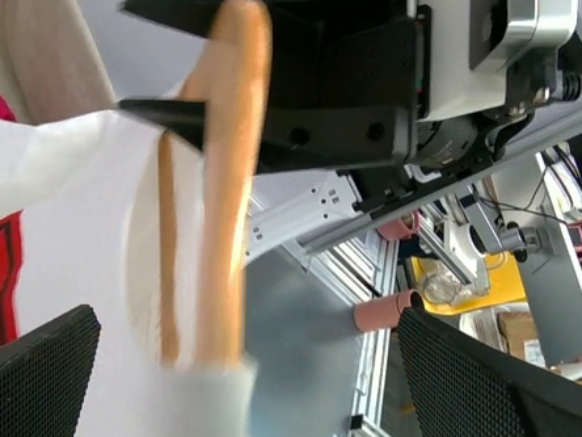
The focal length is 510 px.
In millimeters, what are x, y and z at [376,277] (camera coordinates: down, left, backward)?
(141, -202, -1225)

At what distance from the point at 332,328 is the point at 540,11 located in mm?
896

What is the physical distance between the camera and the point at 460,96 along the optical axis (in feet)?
0.723

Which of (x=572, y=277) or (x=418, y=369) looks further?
(x=572, y=277)

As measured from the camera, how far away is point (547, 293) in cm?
96.7

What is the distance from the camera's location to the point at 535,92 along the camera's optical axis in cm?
19.5

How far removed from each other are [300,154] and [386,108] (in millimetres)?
43

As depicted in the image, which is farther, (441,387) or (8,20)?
(8,20)

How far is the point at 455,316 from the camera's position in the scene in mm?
2310

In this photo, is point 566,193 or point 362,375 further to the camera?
point 362,375

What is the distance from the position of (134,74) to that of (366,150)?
0.757m

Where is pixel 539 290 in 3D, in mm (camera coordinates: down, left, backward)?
(137, -467, -988)

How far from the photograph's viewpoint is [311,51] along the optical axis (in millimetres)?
254

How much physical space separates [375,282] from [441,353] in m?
1.118

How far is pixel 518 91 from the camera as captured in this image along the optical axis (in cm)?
20.3

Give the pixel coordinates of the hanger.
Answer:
[228,166]

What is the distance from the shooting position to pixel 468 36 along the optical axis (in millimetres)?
218

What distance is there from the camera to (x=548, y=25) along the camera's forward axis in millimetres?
178

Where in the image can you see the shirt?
(57, 231)
